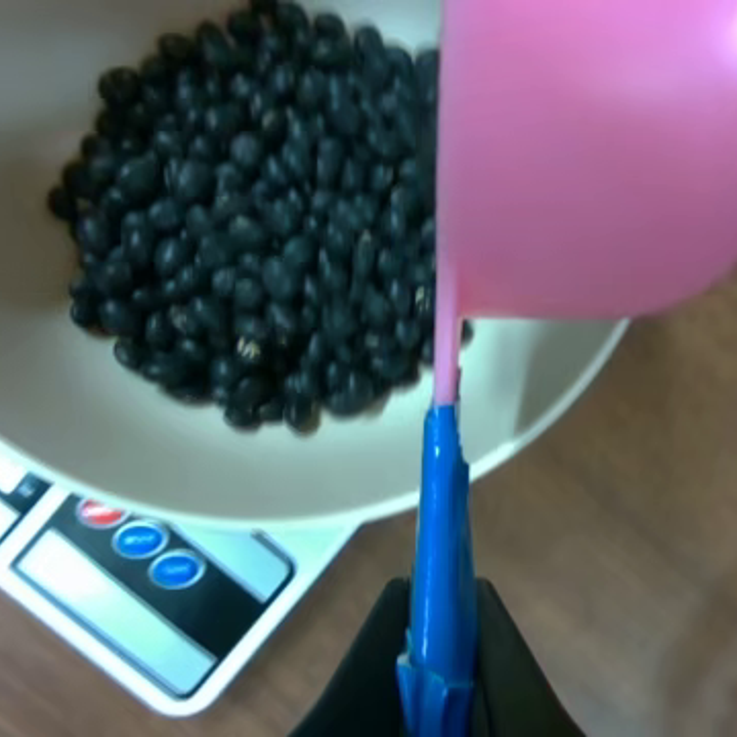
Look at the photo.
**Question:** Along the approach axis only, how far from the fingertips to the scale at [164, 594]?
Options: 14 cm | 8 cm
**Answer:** 8 cm

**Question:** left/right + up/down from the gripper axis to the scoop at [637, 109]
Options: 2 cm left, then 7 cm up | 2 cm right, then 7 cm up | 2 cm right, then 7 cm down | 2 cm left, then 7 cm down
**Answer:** 2 cm right, then 7 cm up

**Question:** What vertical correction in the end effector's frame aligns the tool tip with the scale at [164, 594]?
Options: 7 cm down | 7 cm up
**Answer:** 7 cm down

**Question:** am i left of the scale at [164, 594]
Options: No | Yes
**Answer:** No

